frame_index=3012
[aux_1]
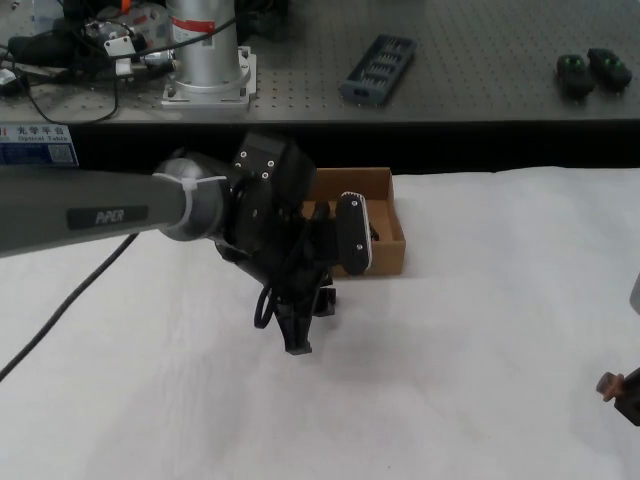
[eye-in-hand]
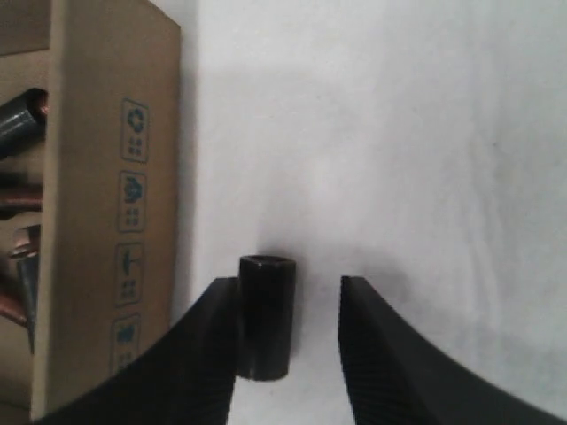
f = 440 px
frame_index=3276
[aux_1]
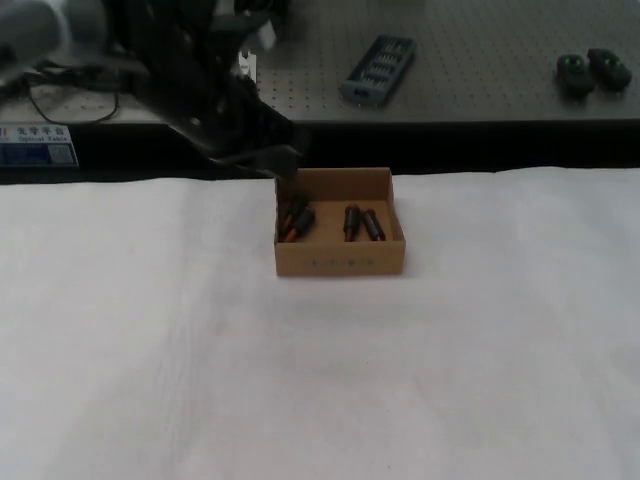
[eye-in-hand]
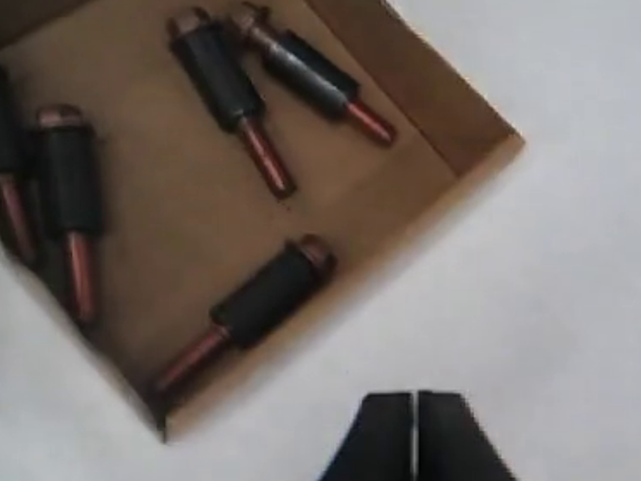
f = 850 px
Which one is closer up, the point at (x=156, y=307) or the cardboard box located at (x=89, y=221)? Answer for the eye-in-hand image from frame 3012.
the cardboard box located at (x=89, y=221)
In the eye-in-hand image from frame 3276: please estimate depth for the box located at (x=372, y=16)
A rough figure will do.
approximately 289 mm
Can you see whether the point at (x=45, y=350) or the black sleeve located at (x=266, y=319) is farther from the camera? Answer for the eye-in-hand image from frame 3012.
the black sleeve located at (x=266, y=319)
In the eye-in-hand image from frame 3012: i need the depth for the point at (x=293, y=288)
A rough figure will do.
approximately 135 mm
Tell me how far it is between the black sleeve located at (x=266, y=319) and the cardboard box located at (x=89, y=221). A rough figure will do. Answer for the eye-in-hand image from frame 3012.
approximately 56 mm
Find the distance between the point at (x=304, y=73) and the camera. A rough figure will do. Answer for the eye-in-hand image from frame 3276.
approximately 303 mm
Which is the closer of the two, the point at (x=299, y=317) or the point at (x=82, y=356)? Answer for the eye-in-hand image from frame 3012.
the point at (x=82, y=356)
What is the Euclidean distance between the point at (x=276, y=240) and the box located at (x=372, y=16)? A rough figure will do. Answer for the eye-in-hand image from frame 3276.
approximately 84 mm
